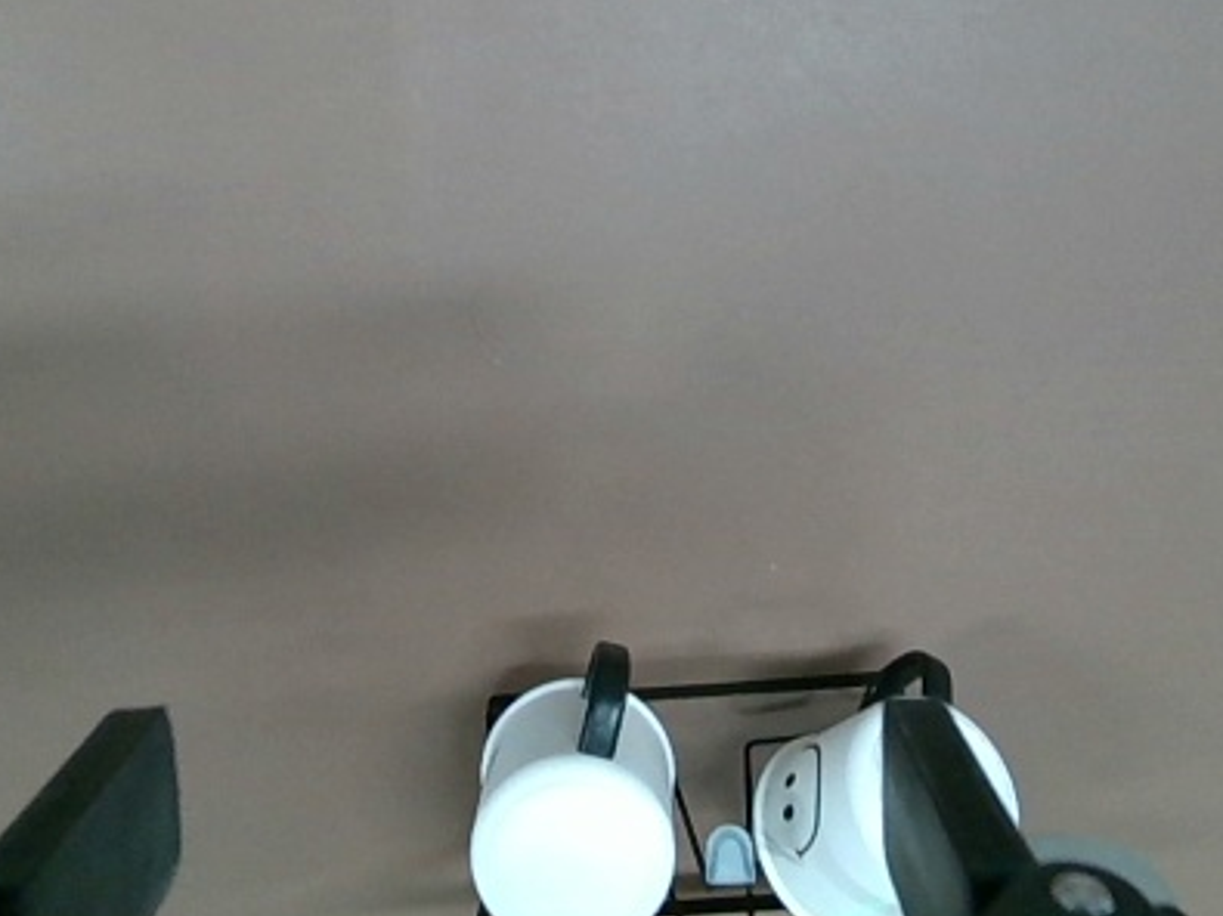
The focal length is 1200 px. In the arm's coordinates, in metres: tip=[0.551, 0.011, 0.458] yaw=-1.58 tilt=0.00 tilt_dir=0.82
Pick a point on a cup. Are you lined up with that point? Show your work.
Cup: pixel (574, 824)
Spot straight below the gripper: (584, 301)
Gap right in the picture ≈ -0.005 m
Gap up in the picture ≈ -0.201 m
Picture right, in the arm's axes = (cos(yaw), sin(yaw)) = (cos(-1.58), sin(-1.58)) = (-0.009, -1.000)
Picture up, in the arm's axes = (-sin(yaw), cos(yaw)) = (1.000, -0.009)
Move = gap right × picture right + gap up × picture up = -0.005 × (-0.009, -1.000) + (-0.201) × (1.000, -0.009) = (-0.201, 0.007) m
Goal = tip + move = (0.551, 0.011) + (-0.201, 0.007) = (0.350, 0.018) m
Length of the move = √((-0.201)² + 0.007²) = 0.201 m
Lined up (within 0.02 m)? 0.201 ≥ 0.02, so no
